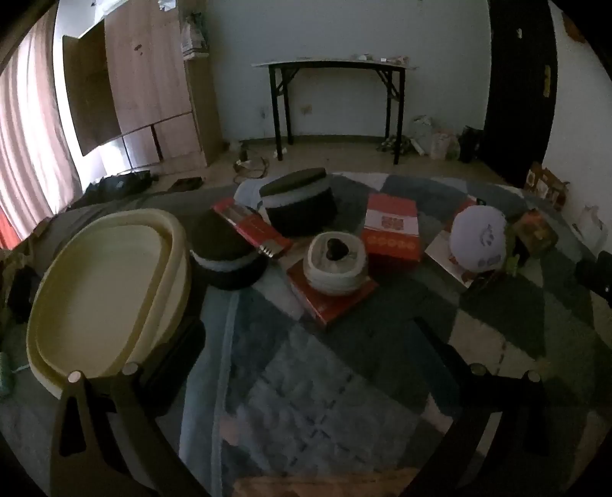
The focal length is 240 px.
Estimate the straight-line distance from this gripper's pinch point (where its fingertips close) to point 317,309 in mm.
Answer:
46

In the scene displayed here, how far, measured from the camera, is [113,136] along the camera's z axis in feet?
4.47

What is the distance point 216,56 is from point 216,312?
2.09m

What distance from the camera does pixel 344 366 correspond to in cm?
16.0

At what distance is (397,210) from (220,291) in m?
0.20

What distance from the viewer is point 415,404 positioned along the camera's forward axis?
0.433ft

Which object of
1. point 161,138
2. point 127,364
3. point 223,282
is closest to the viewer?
point 127,364

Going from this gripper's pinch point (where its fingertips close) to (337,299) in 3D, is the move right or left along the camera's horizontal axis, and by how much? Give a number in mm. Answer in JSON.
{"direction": "right", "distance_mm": 27}

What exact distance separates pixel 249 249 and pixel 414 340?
0.14 metres

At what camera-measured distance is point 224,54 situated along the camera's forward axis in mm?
1336

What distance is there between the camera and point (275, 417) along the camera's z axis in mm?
135

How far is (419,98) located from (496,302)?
2.08 metres

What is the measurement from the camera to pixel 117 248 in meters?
0.27

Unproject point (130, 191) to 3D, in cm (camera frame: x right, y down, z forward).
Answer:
(-124.0, -43.7, 133.8)

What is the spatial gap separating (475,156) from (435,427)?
2520mm

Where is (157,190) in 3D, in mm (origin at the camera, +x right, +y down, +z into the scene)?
(-1055, -451, 1457)

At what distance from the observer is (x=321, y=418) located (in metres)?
0.13

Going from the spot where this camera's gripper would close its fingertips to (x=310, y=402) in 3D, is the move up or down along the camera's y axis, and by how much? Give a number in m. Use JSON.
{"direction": "down", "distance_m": 0.071}

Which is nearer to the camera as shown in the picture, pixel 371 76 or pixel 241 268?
pixel 241 268

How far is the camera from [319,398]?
14.4cm

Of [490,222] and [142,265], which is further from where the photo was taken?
[142,265]

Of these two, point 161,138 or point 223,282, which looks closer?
point 223,282

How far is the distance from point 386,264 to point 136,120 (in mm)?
2043

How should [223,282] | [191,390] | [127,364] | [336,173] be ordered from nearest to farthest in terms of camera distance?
1. [127,364]
2. [191,390]
3. [223,282]
4. [336,173]

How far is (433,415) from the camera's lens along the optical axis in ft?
0.40

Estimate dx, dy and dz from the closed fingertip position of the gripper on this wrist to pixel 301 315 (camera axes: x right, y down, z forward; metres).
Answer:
(-0.001, 0.018, 0.062)

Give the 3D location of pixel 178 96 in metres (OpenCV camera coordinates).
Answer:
(-0.872, -1.091, 1.238)
